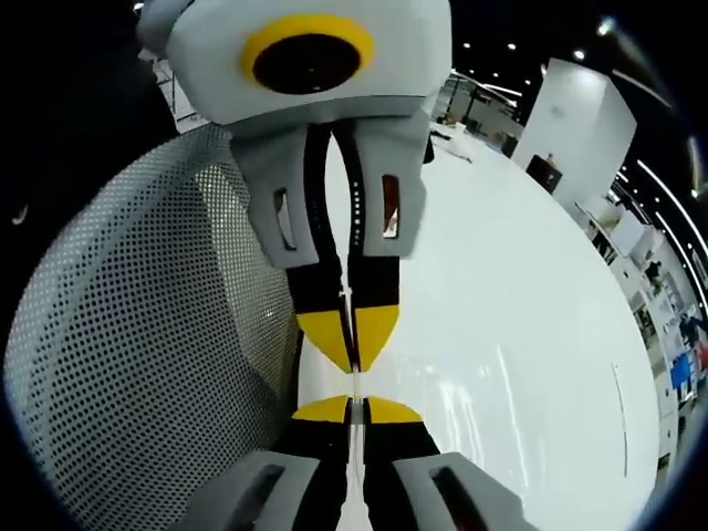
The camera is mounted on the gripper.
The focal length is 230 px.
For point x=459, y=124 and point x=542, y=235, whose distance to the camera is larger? Point x=459, y=124 is deeper.
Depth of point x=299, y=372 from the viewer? Looks like 17.2 cm.
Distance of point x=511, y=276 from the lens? 30.6 cm, roughly.
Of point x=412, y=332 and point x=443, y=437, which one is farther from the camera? Farther: point x=412, y=332
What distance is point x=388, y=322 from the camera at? It's about 10.2 cm away.
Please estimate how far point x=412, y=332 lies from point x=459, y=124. ~144.7 cm
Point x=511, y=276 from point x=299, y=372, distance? That's roughly 32.8 cm.
